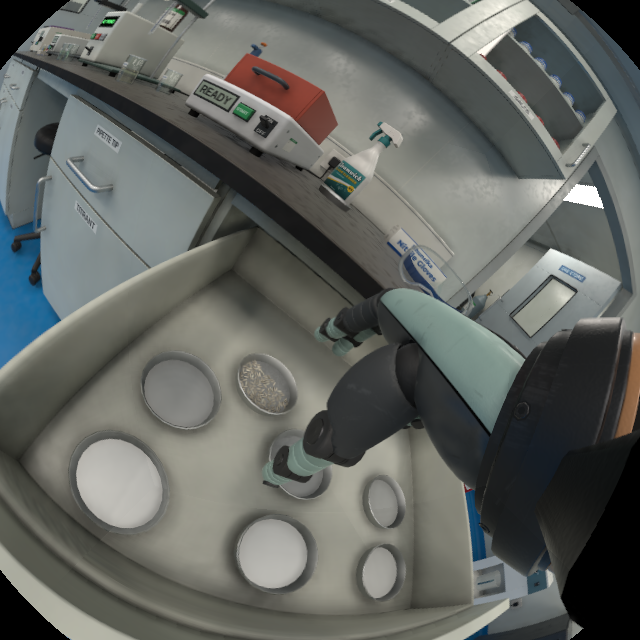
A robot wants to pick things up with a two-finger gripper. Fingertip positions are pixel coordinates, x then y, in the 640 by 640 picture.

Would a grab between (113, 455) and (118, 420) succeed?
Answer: Yes

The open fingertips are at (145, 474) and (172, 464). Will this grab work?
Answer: Yes

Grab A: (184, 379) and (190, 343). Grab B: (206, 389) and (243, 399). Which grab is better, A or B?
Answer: A

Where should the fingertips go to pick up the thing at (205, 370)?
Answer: [[201, 404], [225, 417]]

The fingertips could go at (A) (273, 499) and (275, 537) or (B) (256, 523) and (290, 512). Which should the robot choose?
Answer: A

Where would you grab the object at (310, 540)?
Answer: [[289, 560], [323, 569]]

